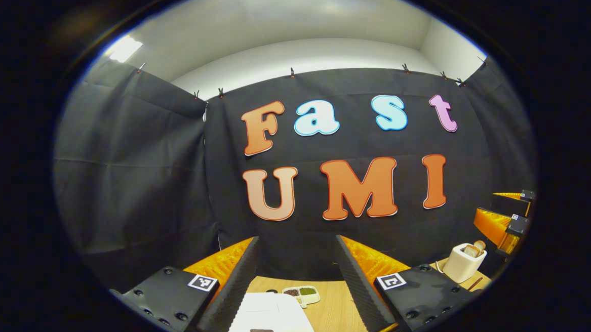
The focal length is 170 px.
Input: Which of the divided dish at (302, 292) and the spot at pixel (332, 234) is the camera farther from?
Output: the spot at pixel (332, 234)
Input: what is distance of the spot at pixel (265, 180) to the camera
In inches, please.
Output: 34.0 inches
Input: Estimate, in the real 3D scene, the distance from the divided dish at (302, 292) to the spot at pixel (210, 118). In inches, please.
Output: 54.1 inches
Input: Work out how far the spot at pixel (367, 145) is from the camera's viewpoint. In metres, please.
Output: 0.714 metres
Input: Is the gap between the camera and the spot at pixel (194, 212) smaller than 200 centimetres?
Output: yes
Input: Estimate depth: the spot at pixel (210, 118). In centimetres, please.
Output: 106.9 centimetres
